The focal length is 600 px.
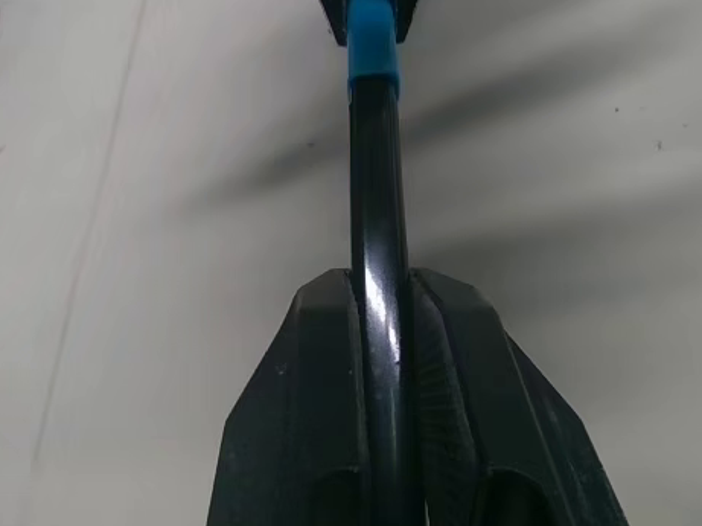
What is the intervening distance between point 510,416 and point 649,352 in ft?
0.23

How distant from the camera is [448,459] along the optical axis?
0.07m

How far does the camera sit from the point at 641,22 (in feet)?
0.48

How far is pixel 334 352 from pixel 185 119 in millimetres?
197

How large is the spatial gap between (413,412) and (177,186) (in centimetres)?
17.2

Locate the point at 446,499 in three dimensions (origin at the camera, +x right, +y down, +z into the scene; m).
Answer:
(0.011, 0.026, 0.068)

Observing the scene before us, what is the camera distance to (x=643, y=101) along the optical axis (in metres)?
0.14

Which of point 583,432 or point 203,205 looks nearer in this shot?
point 583,432

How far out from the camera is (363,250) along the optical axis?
0.318 feet

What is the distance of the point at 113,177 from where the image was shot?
25.9cm

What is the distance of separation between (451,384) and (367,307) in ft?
0.08

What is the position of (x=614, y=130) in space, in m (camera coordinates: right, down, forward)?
(0.061, -0.031, 0.141)

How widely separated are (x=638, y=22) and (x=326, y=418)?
13.5 centimetres

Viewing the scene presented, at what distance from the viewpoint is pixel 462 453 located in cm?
6.3

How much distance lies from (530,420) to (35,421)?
0.712 ft

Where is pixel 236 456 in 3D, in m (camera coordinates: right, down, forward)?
(-0.012, 0.021, 0.064)

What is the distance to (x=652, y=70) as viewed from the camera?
0.464 feet

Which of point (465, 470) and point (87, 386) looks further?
point (87, 386)

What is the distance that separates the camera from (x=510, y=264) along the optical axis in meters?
0.14

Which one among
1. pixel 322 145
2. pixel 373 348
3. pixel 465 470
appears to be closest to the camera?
pixel 465 470

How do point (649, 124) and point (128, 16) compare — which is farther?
point (128, 16)

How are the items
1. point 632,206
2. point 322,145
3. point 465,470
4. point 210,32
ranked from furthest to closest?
point 210,32
point 322,145
point 632,206
point 465,470

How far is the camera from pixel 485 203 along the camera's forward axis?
151 millimetres
